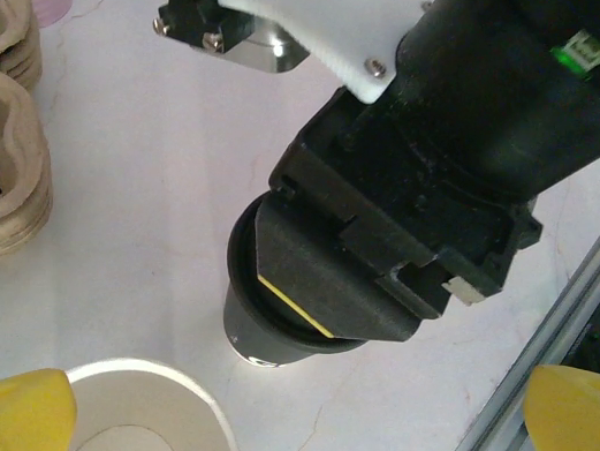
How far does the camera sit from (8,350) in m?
0.262

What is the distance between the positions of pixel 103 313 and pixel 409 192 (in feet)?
0.803

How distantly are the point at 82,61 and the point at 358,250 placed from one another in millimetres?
361

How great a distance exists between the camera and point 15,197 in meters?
0.224

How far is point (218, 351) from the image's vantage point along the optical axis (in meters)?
0.301

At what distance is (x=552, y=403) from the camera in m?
0.086

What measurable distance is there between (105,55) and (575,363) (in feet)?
1.573

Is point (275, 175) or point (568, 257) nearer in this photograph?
point (275, 175)

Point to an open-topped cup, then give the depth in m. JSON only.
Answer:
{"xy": [152, 430], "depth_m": 0.246}

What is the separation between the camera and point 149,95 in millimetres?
383

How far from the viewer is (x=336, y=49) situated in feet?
0.370

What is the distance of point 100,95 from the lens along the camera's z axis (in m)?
0.368

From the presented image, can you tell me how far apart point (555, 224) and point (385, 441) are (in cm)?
30.0

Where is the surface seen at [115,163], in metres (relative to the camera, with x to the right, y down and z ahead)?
(-0.141, -0.048, 0.343)

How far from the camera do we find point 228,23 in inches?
5.03

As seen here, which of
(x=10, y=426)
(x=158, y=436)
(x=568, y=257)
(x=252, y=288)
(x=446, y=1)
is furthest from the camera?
(x=568, y=257)

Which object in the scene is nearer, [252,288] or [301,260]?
[301,260]

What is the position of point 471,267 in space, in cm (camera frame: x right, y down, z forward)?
(4.0, 1.0, 10.6)
